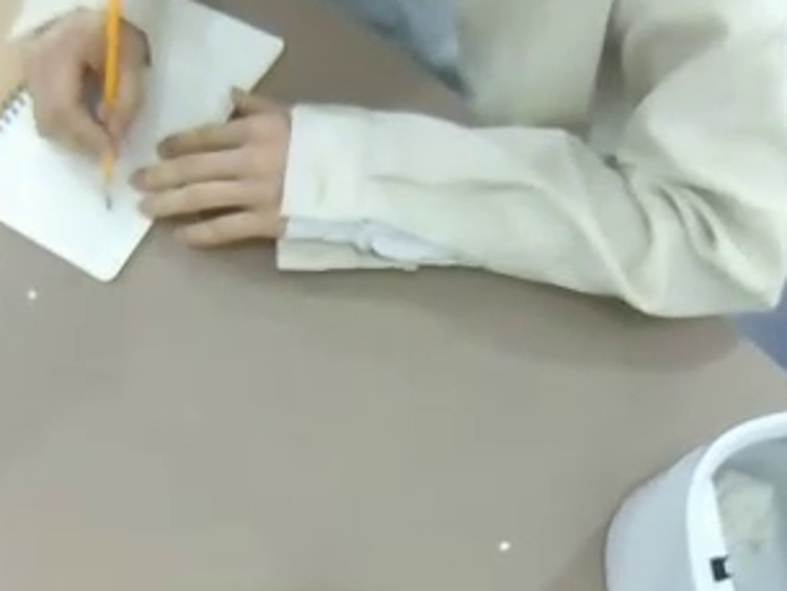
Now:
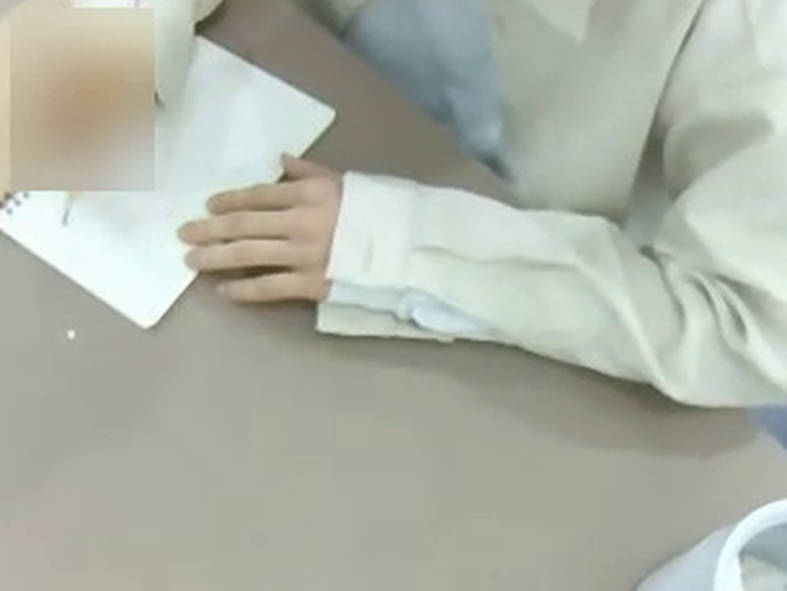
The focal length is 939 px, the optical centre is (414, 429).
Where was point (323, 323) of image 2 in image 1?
[284, 260]
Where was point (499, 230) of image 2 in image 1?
[455, 153]
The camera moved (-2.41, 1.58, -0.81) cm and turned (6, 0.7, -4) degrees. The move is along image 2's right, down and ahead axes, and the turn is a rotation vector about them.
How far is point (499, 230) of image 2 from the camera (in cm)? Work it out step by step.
Match in image 1: (455, 153)
Lens distortion: too large to triangulate
Depth ≈ 54.8 cm
